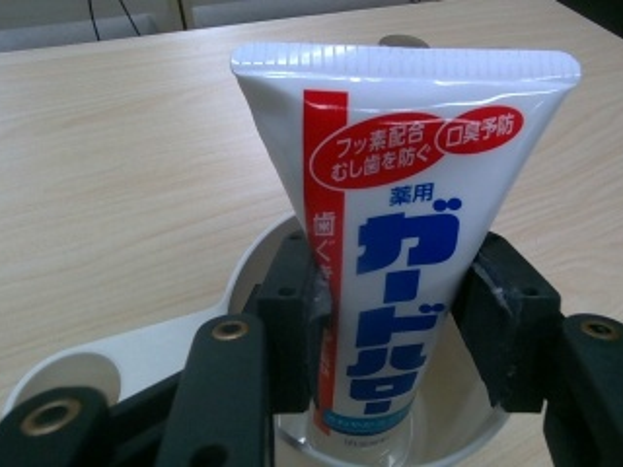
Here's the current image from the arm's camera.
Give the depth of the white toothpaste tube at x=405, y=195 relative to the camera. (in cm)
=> around 7 cm
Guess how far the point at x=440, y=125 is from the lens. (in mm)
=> around 62 mm
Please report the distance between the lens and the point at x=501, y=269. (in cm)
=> around 8 cm
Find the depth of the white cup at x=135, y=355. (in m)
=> around 0.09 m
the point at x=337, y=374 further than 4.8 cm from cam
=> yes
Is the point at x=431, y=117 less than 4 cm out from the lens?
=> no
